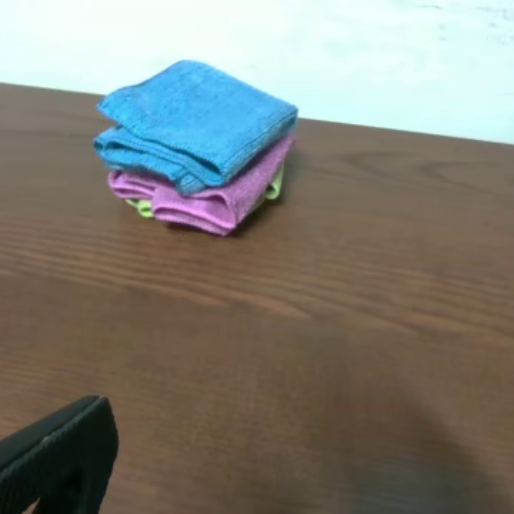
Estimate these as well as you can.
Q1. Estimate the straight-line distance from the gripper tips to the cloth @ (199, 122). Use a full sentence.
A1. The cloth @ (199, 122) sits 13.1 inches from the gripper's fingertips.

